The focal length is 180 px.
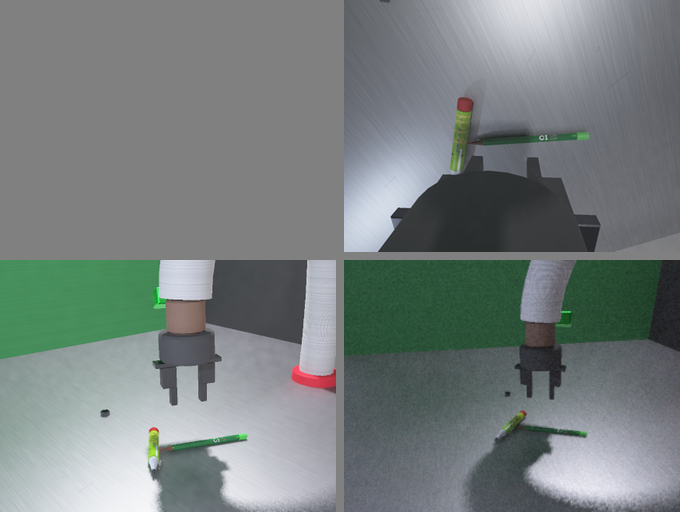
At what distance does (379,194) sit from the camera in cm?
22.5

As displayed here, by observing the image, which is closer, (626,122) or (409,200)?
(626,122)

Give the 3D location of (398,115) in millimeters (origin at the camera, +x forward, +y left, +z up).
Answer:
(186, 119, 11)

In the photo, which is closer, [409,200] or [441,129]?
[441,129]

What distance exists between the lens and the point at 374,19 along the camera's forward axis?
15.3 centimetres

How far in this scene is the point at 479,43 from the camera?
6.30 inches

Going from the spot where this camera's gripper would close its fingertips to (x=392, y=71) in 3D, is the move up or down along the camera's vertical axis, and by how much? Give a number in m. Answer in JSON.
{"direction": "up", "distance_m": 0.080}

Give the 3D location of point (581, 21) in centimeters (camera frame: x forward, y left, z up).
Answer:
(15.4, -6.0, 9.0)

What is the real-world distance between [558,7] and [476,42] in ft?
0.251

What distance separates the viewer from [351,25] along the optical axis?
0.509ft

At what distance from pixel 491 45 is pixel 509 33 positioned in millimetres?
19

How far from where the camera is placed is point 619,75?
170 mm

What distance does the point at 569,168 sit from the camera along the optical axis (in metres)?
0.209

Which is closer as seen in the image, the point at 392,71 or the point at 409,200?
the point at 392,71

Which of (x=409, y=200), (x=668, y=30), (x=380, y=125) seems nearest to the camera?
(x=668, y=30)

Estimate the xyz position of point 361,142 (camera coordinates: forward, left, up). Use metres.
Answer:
(0.198, 0.167, -0.018)

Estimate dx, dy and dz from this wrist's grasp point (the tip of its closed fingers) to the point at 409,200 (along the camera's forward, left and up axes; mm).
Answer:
(96, 127, -68)

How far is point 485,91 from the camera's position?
176mm

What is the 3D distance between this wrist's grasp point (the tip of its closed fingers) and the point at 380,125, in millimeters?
150

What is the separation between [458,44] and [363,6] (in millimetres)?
82

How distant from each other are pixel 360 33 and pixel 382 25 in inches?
0.87

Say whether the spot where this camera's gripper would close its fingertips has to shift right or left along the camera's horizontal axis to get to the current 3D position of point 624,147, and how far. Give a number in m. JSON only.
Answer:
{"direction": "right", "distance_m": 0.131}

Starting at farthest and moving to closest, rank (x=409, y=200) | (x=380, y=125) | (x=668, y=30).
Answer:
(x=409, y=200) → (x=380, y=125) → (x=668, y=30)

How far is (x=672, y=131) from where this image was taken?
0.192 metres

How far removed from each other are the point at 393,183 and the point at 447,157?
8.1cm

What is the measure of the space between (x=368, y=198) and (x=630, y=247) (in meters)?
0.605

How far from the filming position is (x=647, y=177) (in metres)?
0.214
